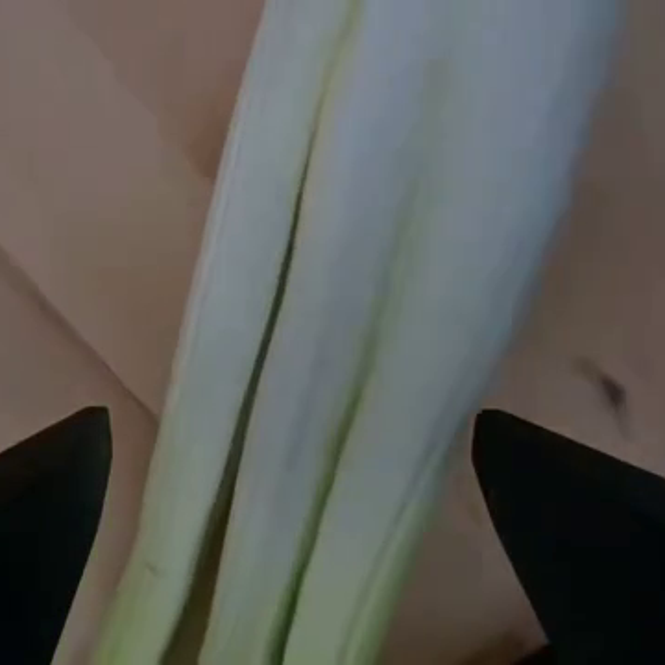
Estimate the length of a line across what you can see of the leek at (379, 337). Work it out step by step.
True size ≈ 6.0 cm
Opposite edges: (192, 288), (494, 368)
Apparent size = √((494 - 192)² + (368 - 288)²) = 312 px
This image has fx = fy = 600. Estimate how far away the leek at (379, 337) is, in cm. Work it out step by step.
Distance = focal length · true size / apparent size = 600 · 6.0 / 312 = 11.5 cm
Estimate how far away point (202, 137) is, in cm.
13.8
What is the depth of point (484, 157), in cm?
9.9
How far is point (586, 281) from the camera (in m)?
0.146
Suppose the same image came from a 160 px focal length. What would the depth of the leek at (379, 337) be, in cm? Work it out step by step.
Distance = focal length · true size / apparent size = 160 · 6.0 / 312 = 3.1 cm
